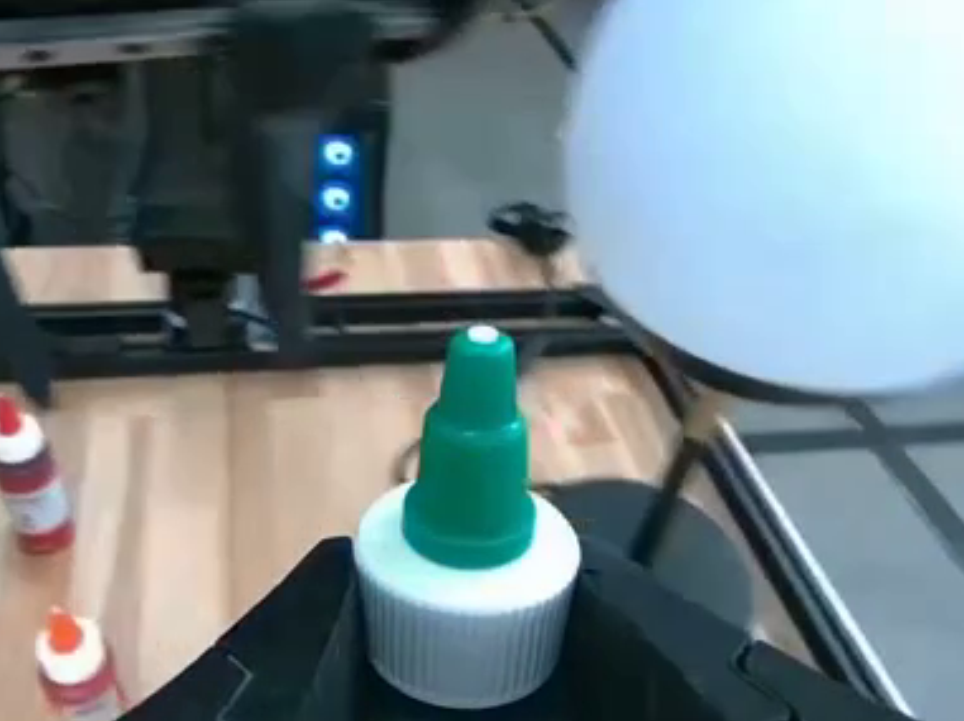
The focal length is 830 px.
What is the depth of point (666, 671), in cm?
7.0
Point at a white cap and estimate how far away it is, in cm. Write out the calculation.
Position in the image: (464, 623)
Opposite edges: (360, 589), (567, 609)
Apparent size = √((567 - 360)² + (609 - 589)²) = 208 px
Physical size ≈ 2.3 cm
Distance from the camera = focal length × physical size / apparent size = 830 × 2.3 / 208 = 9.2 cm
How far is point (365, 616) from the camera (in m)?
0.10
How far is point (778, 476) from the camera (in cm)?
183.4
